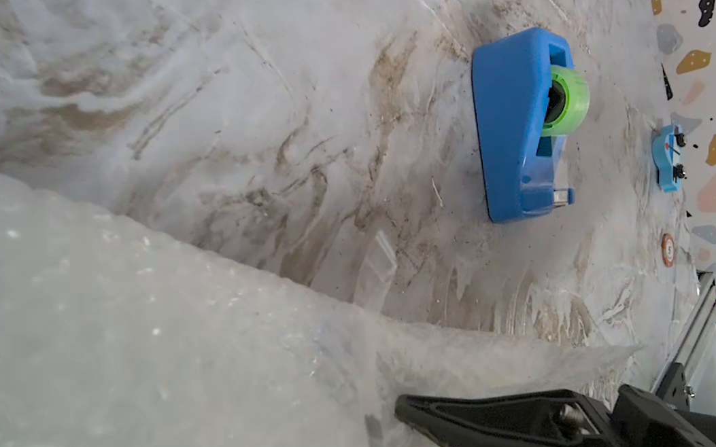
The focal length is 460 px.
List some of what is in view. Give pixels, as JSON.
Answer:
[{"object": "bubble wrap", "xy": [60, 344]}]

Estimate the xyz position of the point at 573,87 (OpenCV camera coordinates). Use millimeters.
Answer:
(144, -84, 302)

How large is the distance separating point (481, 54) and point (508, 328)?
0.619ft

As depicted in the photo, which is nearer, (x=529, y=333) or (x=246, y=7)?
(x=246, y=7)

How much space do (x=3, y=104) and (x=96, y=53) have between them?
0.037 m

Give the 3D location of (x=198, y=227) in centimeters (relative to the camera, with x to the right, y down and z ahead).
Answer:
(-6.7, 0.3, 20.2)

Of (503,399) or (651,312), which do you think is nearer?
(503,399)

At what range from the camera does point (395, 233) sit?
272mm

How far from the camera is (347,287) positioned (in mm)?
247

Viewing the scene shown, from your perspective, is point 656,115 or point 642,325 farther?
point 656,115

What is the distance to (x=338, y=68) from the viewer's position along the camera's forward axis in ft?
0.846

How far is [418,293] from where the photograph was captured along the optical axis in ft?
0.917

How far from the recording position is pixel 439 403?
0.184m

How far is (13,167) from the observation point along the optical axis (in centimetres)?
16.7

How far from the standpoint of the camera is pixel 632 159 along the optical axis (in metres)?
0.512

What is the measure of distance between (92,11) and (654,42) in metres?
0.642

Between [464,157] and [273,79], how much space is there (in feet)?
0.478

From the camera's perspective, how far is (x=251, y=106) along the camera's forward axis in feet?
0.733
